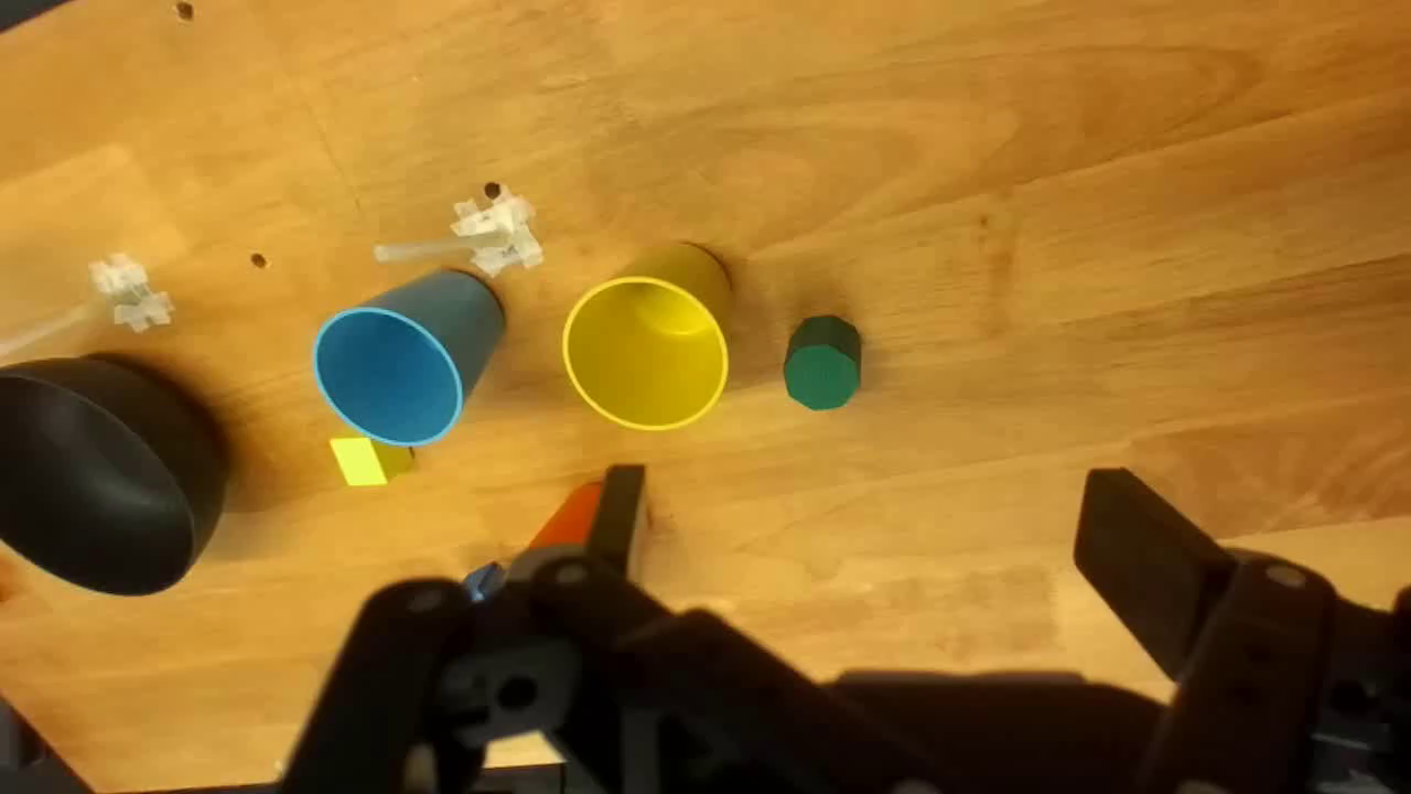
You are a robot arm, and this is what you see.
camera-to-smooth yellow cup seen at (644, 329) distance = 44.3 cm
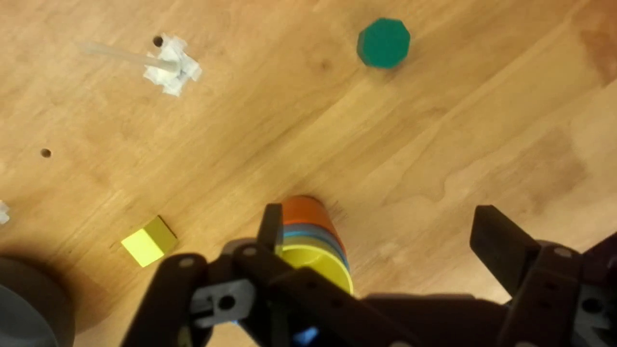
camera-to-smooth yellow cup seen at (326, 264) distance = 25.6 cm
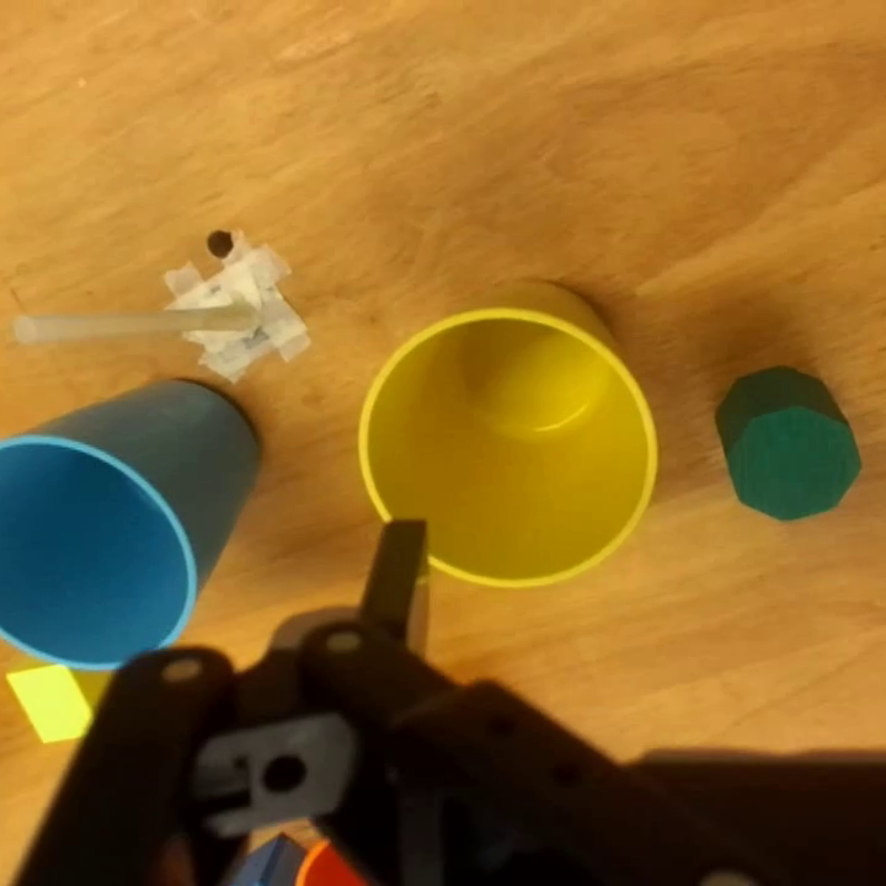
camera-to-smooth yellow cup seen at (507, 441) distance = 31.0 cm
